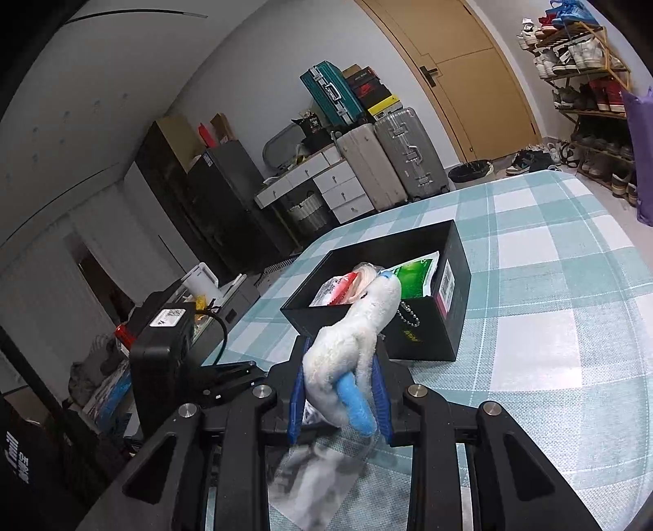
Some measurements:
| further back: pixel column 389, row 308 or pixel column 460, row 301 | Pixel column 460, row 301 |
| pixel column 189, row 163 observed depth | 2.244 metres |
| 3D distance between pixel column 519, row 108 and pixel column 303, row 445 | 2.722 metres |
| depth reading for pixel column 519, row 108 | 1.408 metres |
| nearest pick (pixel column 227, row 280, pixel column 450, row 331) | Pixel column 450, row 331 |
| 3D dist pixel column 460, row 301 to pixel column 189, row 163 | 3.045 metres |
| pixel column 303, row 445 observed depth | 0.194 metres |
